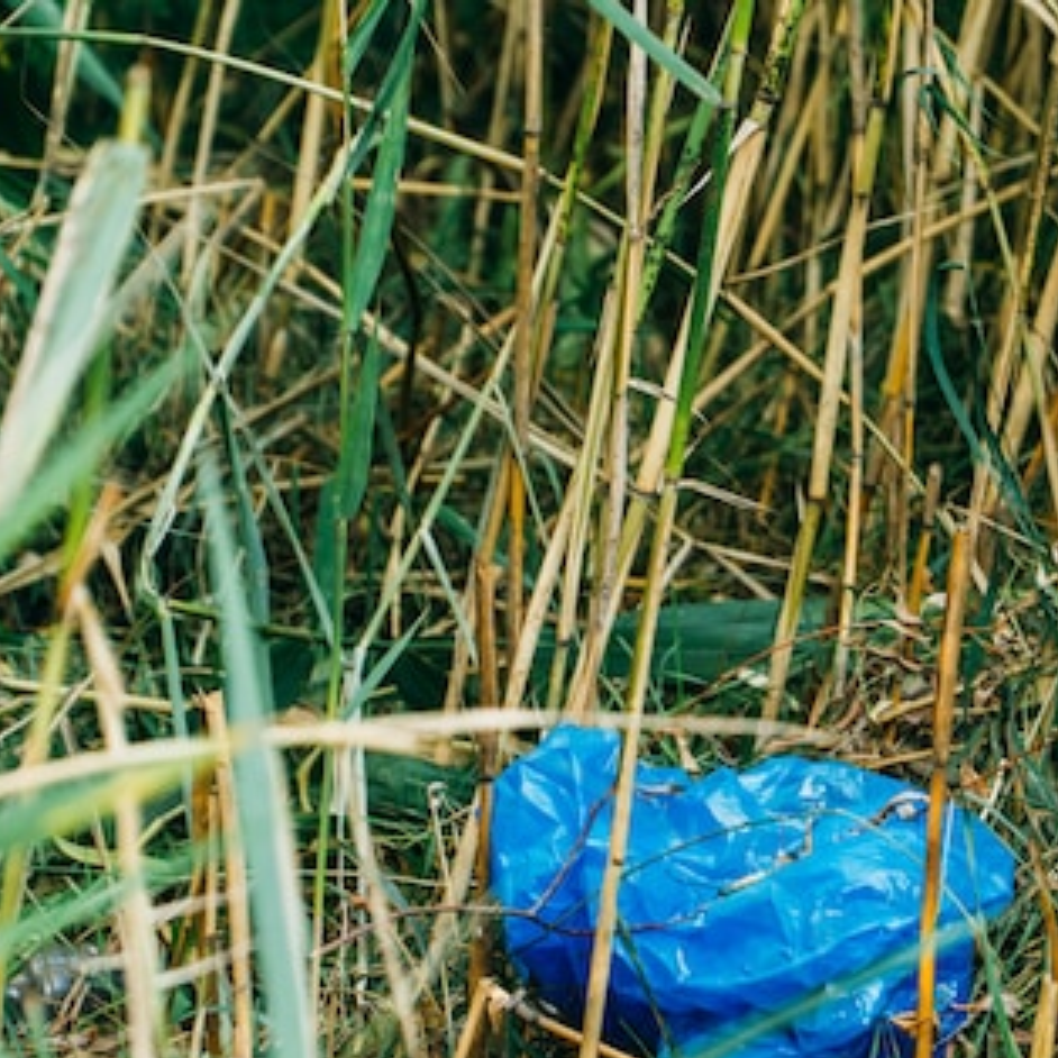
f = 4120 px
Say how far the brown stalk @ (938, 827) is from the green grass blade @ (267, 830). Answer in metres. About 0.81m.
Where along the depth axis is the green grass blade @ (267, 830), counting from the camera in metres? Roughly 1.83m from the viewpoint.
What depth does the camera see the blue plastic bag @ (742, 918) at in metres? It's roughly 2.75m from the lens.
